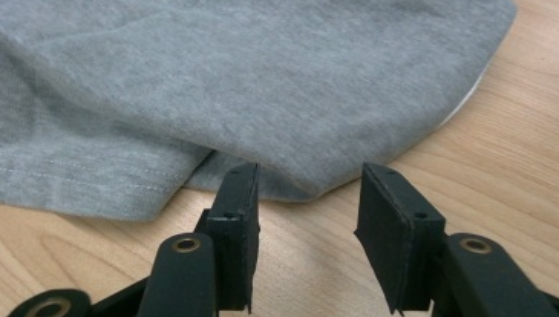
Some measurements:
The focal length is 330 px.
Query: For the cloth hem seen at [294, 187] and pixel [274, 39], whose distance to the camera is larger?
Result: Pixel [274, 39].
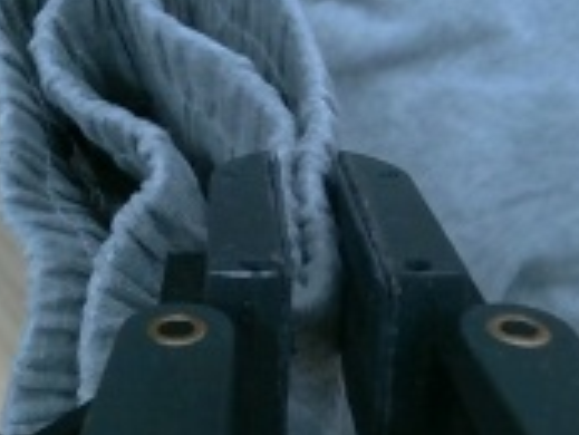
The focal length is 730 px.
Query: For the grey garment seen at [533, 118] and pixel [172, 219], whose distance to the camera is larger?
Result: The grey garment seen at [533, 118].
